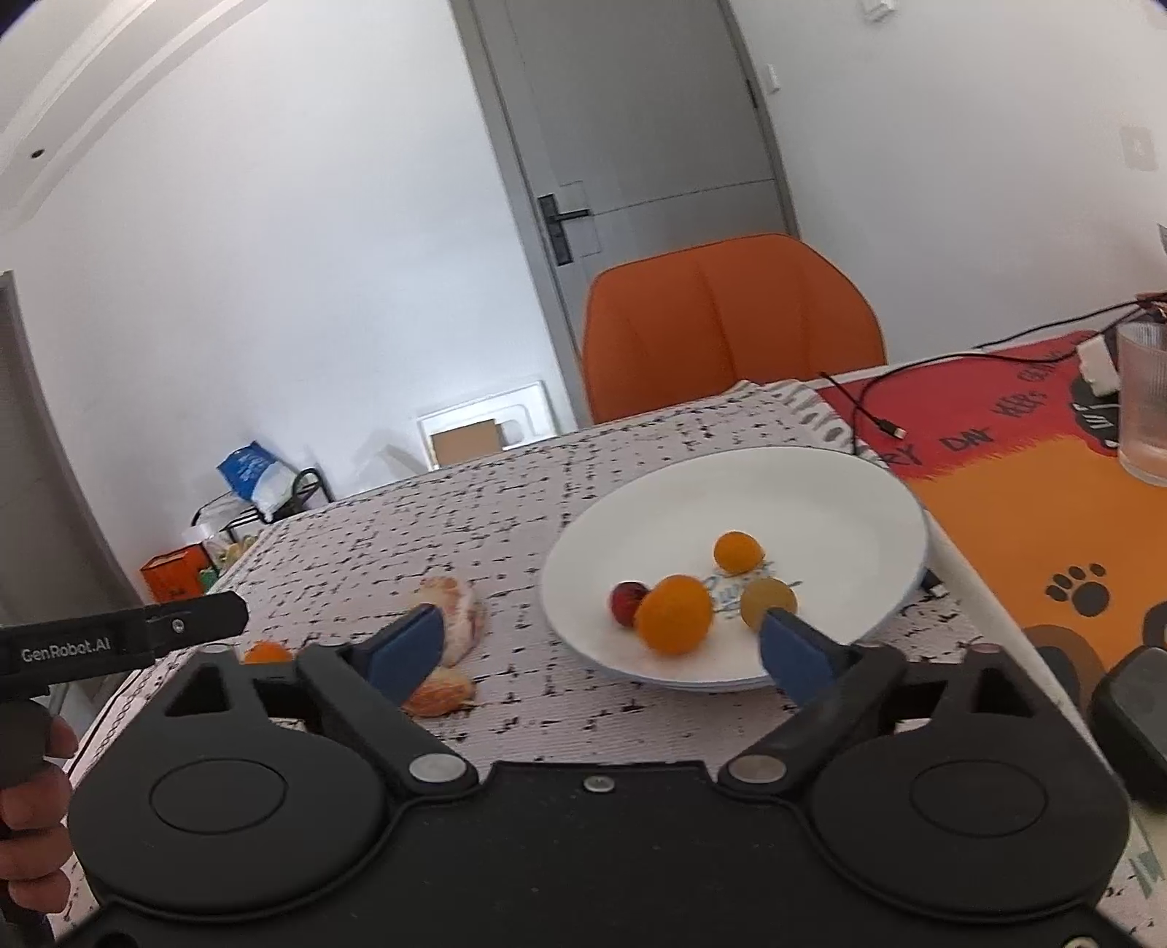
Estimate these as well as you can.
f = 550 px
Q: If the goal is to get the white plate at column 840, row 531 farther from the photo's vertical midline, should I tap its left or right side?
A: Left
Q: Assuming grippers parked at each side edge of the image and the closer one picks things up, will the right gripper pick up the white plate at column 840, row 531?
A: Yes
